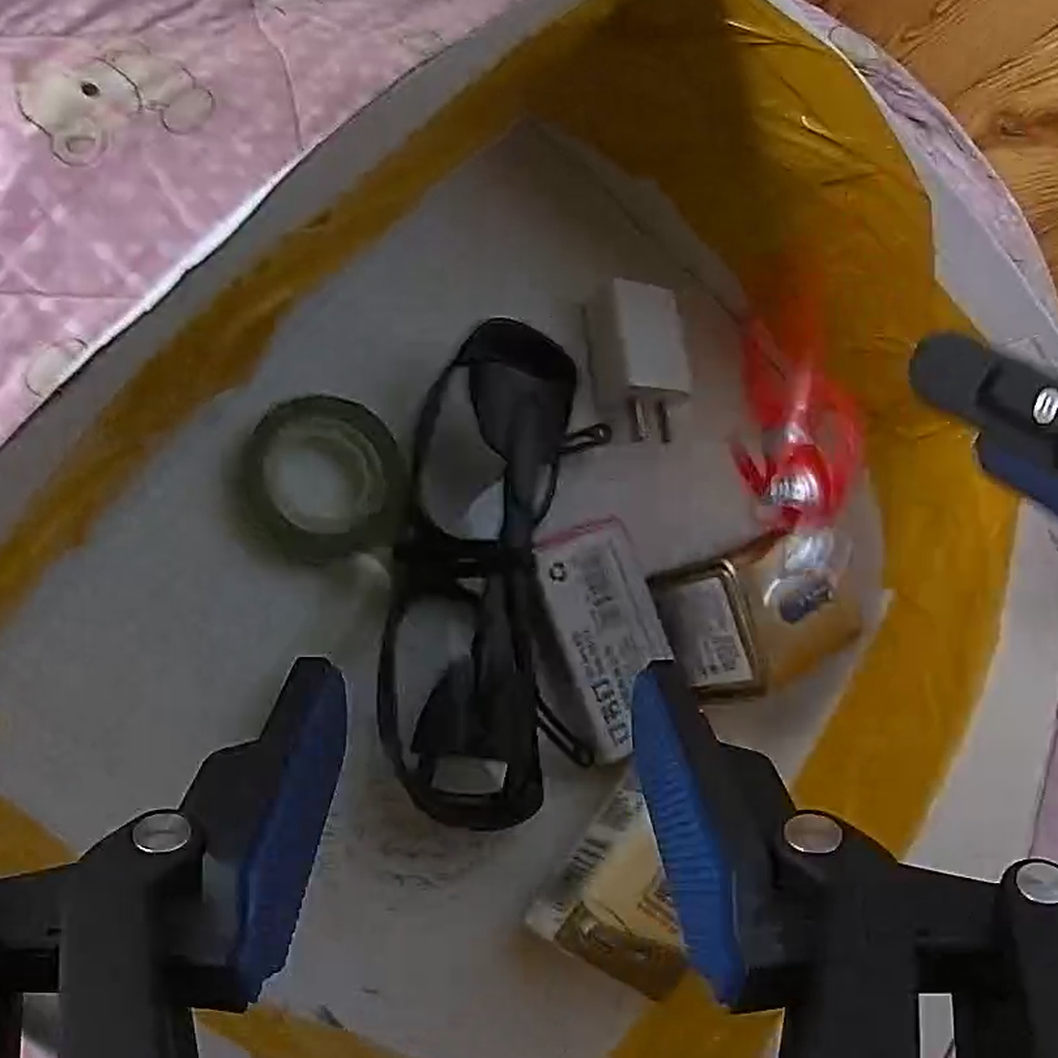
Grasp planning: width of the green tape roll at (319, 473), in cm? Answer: About 4.8 cm
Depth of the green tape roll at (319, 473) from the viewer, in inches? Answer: About 8.7 in
